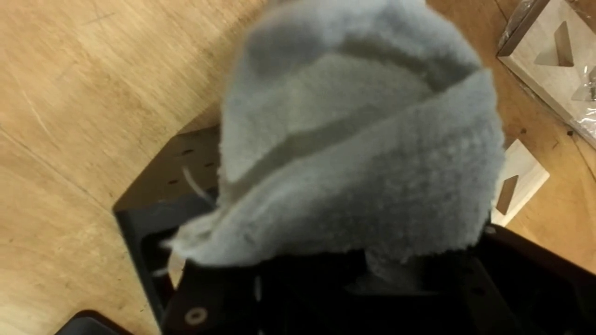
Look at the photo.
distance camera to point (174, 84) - 22.3 cm.
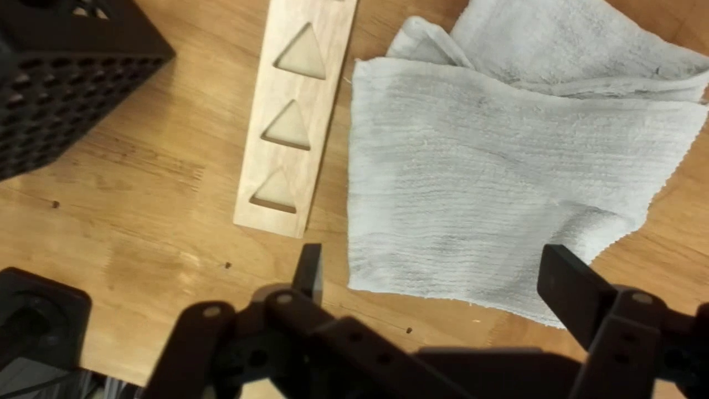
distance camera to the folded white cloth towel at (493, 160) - 27.8 cm.
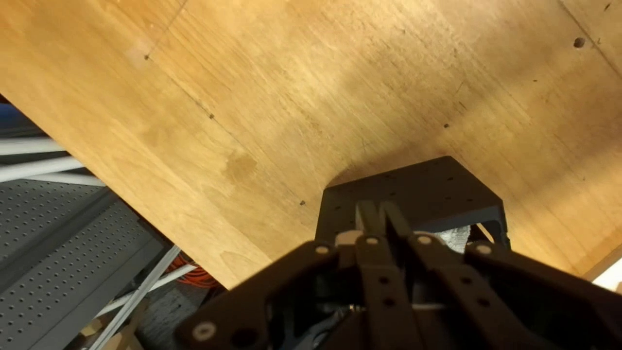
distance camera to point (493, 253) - 11.8 cm.
